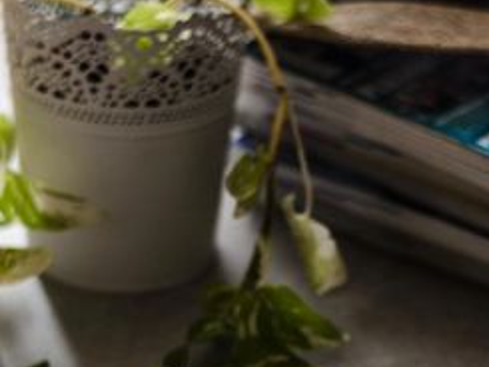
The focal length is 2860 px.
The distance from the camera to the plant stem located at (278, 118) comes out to 4.7 ft.
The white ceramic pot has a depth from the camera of 4.8 ft.
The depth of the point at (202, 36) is 4.7 ft.
